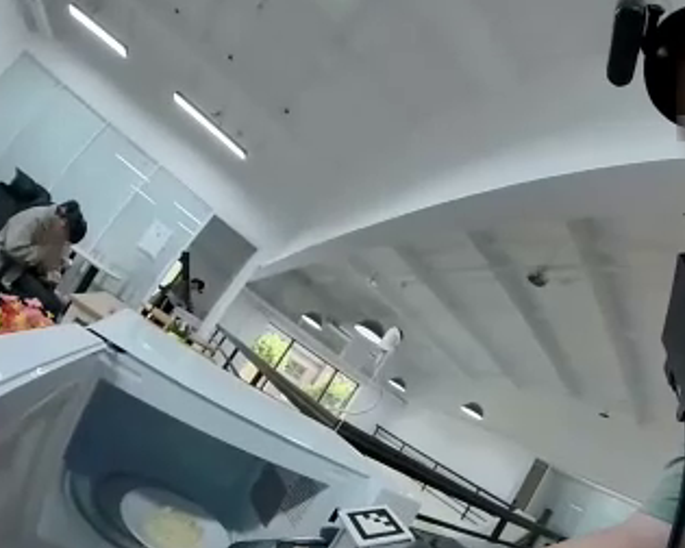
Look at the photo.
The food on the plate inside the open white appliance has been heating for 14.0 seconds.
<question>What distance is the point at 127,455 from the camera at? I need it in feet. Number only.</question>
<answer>1.4</answer>
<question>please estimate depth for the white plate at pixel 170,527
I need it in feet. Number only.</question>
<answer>1.1</answer>
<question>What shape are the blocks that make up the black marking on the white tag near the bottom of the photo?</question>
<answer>Square</answer>
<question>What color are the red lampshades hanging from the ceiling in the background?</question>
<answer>Black</answer>
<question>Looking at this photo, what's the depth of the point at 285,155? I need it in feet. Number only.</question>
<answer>17.5</answer>
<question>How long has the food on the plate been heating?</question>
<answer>The food has been heating for 14.0 seconds.</answer>
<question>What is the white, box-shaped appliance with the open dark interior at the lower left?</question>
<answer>It is a microwave oven.</answer>
